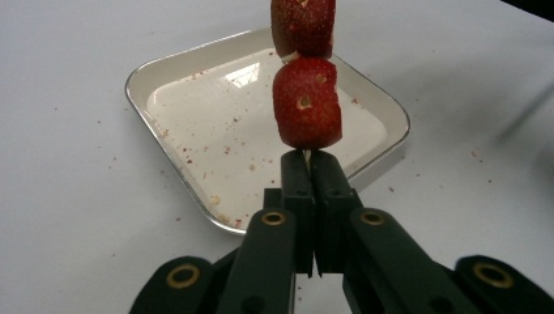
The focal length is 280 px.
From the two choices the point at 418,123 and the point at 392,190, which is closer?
the point at 392,190

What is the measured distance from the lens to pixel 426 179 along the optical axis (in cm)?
18.3

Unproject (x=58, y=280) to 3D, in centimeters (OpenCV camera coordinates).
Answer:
(-10.0, 5.6, 12.8)

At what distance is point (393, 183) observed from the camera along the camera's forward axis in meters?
0.179

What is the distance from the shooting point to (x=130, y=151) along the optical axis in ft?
0.572

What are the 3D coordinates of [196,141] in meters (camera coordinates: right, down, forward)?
(-0.051, -0.010, 0.179)

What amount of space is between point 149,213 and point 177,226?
0.056ft

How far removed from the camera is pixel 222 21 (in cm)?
27.5

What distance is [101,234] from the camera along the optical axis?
14.2 centimetres

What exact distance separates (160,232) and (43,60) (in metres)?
0.179

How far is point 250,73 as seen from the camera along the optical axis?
0.226m

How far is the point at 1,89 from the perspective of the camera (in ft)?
0.639

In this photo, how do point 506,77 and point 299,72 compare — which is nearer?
point 299,72

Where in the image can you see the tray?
[194, 189]

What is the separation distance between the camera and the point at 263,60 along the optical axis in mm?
238

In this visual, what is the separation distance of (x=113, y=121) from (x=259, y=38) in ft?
0.434

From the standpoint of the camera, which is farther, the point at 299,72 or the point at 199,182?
the point at 199,182

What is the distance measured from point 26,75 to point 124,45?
7.2 cm
